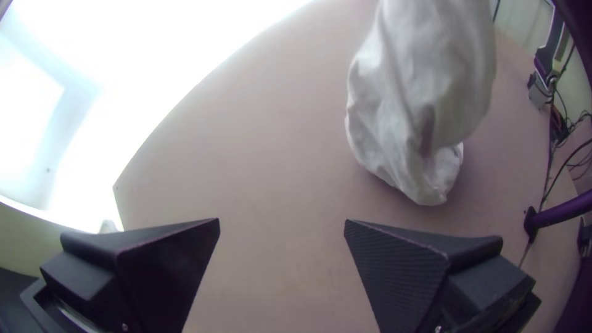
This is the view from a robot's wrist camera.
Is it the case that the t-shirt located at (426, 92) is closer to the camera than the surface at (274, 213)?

Yes

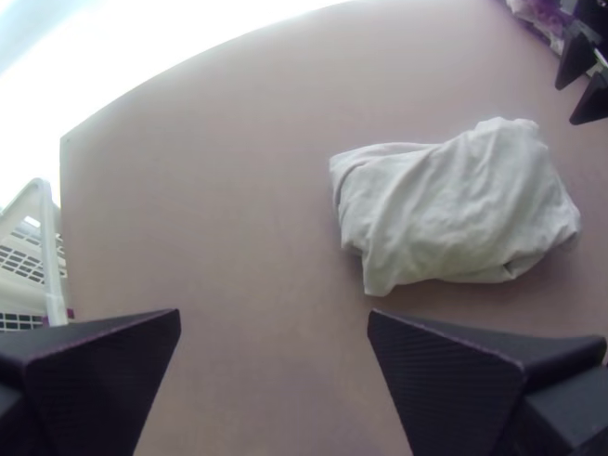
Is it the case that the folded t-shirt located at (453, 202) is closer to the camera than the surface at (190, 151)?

Yes

